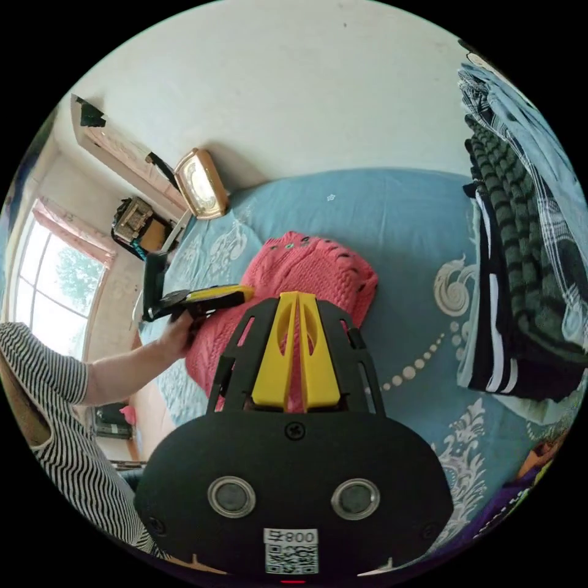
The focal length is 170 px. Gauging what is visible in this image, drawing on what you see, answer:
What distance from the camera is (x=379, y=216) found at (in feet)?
1.053

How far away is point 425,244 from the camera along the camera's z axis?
0.256 m

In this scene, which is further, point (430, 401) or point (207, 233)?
point (207, 233)

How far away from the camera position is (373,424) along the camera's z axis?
0.045 meters

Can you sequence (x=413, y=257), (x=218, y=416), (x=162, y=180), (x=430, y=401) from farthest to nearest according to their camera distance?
(x=162, y=180)
(x=413, y=257)
(x=430, y=401)
(x=218, y=416)

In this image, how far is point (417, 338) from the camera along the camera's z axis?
0.222 metres

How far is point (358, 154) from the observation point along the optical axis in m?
0.370

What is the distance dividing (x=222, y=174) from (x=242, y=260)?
56.3 centimetres

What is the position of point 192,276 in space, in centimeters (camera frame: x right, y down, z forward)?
(-46.7, -10.2, 67.0)

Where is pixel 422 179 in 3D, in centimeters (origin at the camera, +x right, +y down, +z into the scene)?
(30.8, -29.7, 29.1)

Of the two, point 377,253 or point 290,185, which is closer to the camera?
point 377,253

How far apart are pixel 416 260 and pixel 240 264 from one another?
0.465 meters

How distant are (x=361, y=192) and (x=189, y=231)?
1041mm

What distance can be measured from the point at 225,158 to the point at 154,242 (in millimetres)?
2023

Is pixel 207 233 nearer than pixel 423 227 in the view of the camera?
No

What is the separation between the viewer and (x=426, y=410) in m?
0.176

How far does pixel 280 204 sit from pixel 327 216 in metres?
0.211

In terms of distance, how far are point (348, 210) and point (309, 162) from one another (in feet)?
0.930

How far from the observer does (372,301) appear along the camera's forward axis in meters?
0.278

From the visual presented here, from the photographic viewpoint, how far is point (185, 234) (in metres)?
0.931

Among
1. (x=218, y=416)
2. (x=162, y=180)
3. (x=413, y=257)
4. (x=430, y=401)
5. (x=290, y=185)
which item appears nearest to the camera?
(x=218, y=416)

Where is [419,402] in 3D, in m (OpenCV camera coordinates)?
(0.179, 0.151, 0.186)

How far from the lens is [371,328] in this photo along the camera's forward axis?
0.264 m
